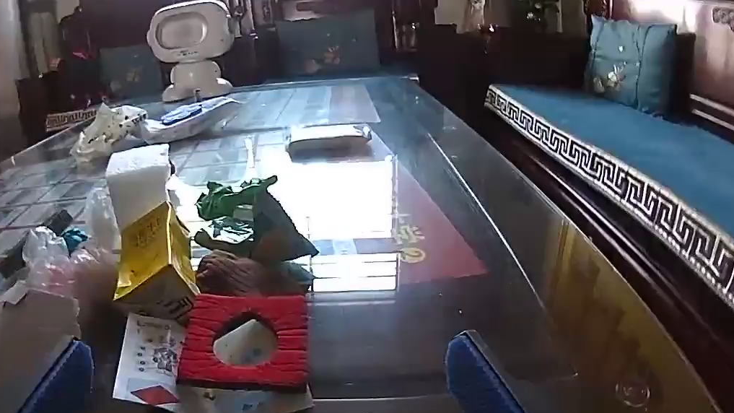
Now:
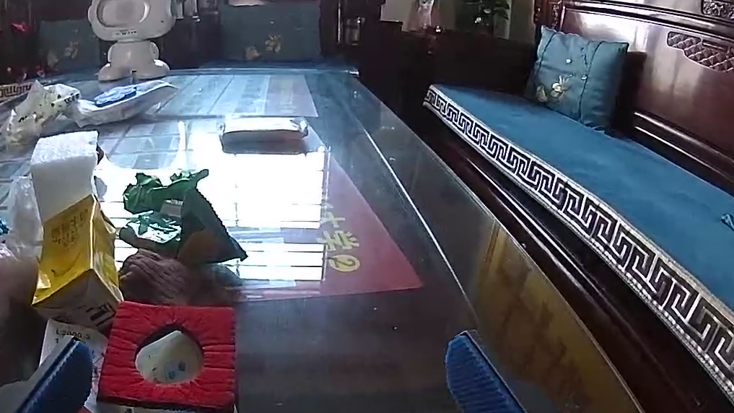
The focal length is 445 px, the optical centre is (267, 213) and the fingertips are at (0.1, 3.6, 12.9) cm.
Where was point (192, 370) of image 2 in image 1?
[267, 354]
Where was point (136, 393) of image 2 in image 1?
[213, 375]
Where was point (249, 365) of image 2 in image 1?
[321, 348]
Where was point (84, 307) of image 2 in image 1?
[163, 302]
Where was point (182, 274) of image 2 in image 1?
[256, 270]
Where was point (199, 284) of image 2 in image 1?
[273, 279]
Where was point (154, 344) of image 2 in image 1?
[231, 333]
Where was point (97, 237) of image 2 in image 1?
[173, 239]
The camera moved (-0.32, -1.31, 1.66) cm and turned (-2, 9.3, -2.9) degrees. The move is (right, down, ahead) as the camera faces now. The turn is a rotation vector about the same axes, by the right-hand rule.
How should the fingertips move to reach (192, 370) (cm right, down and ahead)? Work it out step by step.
In image 1: (267, 354)
Lens distortion: too large to triangulate
Depth by eye ≈ 21.4 cm
Right of the camera ≈ -3.8 cm
Down from the camera ≈ 8.0 cm
Offset = (right, down, depth) − fingertips = (-3.8, 8.0, 21.4) − (0.1, 3.6, 12.9) = (-3.9, 4.4, 8.5) cm
Would the fingertips close on that exact spot? no
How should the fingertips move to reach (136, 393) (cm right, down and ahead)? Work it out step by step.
In image 1: (213, 375)
Lens distortion: too large to triangulate
Depth by eye ≈ 18.7 cm
Right of the camera ≈ -6.1 cm
Down from the camera ≈ 8.4 cm
Offset = (right, down, depth) − fingertips = (-6.1, 8.4, 18.7) − (0.1, 3.6, 12.9) = (-6.2, 4.8, 5.8) cm
Would the fingertips close on that exact spot? no
